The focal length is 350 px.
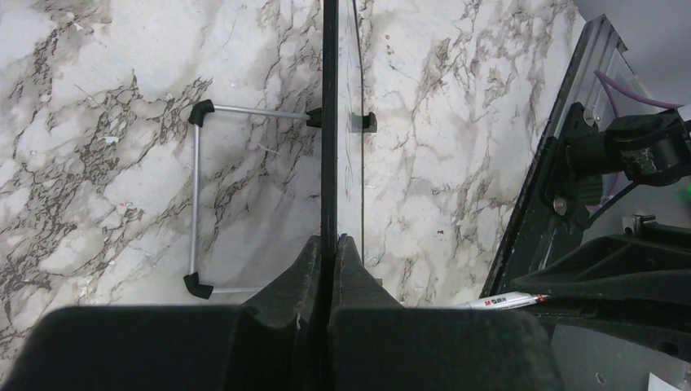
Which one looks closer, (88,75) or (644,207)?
(88,75)

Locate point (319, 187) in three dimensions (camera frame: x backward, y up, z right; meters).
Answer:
(-0.339, 0.011, -0.028)

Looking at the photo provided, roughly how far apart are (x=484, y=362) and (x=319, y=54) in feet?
1.192

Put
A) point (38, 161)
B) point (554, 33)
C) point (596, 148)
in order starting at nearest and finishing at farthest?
point (38, 161) → point (596, 148) → point (554, 33)

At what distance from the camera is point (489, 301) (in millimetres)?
235

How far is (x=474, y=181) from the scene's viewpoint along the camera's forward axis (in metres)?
0.442

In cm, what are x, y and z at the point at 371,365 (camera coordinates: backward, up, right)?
(-3.1, -1.5, 0.2)

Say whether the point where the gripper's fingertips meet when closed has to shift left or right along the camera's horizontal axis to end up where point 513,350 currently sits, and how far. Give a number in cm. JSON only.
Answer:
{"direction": "right", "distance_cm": 2.2}

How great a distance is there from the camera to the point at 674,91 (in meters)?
0.692

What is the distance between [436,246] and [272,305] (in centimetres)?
34.6

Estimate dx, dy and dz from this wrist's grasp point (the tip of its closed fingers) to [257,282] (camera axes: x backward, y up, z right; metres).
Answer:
(-0.152, -0.052, -0.071)

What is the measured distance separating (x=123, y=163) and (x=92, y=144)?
2.3 cm

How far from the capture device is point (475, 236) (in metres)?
0.433

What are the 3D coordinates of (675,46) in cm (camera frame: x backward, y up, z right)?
(-62.9, 27.4, 58.6)

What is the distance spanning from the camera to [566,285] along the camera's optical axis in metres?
0.221

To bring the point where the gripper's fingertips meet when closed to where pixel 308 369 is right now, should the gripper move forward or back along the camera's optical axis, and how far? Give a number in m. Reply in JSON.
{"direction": "back", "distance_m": 0.088}

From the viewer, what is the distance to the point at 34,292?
0.231 meters

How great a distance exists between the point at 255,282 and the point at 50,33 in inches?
9.34

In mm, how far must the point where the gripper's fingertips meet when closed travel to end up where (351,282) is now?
57

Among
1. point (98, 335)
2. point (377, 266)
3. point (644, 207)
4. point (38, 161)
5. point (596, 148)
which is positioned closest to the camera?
point (98, 335)

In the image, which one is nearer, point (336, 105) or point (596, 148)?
point (336, 105)

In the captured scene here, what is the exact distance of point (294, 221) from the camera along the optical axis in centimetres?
32.3

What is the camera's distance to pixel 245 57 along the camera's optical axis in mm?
317

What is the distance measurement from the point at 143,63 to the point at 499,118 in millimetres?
421

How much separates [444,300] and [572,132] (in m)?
0.359

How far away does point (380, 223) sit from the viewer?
36.8 cm

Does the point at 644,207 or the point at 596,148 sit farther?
the point at 644,207
